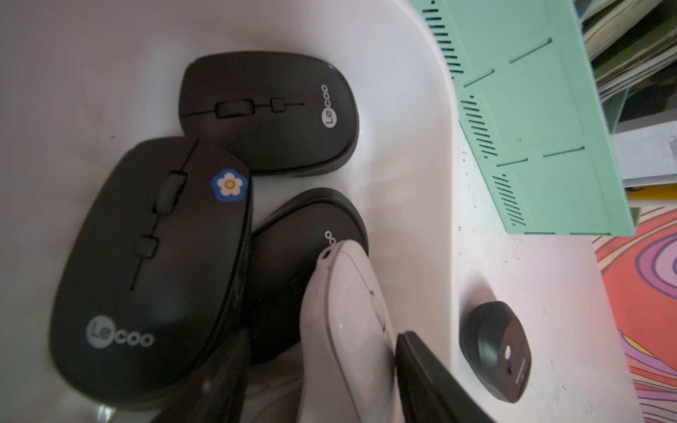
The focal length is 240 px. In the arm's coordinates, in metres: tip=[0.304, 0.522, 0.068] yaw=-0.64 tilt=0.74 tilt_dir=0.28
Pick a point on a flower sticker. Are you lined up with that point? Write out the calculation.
Flower sticker: at (230, 185)
Going straight down, the gripper lands at: (328, 346)
Error right in the picture ≈ -0.039 m
Error up in the picture ≈ 0.059 m
Picture right, in the arm's axes = (cos(yaw), sin(yaw)) = (cos(-0.64), sin(-0.64)) = (0.802, -0.597)
Picture up, in the arm's axes = (-sin(yaw), cos(yaw)) = (0.597, 0.802)
Move = error right × picture right + error up × picture up = -0.039 × (0.802, -0.597) + 0.059 × (0.597, 0.802) = (0.004, 0.071) m
Target = tip + move = (0.304, 0.522) + (0.004, 0.071) = (0.308, 0.593) m
Length of the move = √(0.004² + 0.071²) = 0.071 m
Lined up (within 0.02 m)? 0.071 ≥ 0.02, so no
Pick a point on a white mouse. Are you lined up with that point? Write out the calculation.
White mouse: at (348, 330)
Going straight down, the gripper lands at: (328, 346)
Error right in the picture ≈ -0.003 m
Error up in the picture ≈ 0.013 m
Picture right, in the arm's axes = (cos(yaw), sin(yaw)) = (cos(-0.64), sin(-0.64)) = (0.802, -0.597)
Picture up, in the arm's axes = (-sin(yaw), cos(yaw)) = (0.597, 0.802)
Move = error right × picture right + error up × picture up = -0.003 × (0.802, -0.597) + 0.013 × (0.597, 0.802) = (0.005, 0.012) m
Target = tip + move = (0.304, 0.522) + (0.005, 0.012) = (0.309, 0.534) m
Length of the move = √(0.005² + 0.012²) = 0.013 m
Lined up (within 0.02 m)? 0.013 < 0.02, so yes
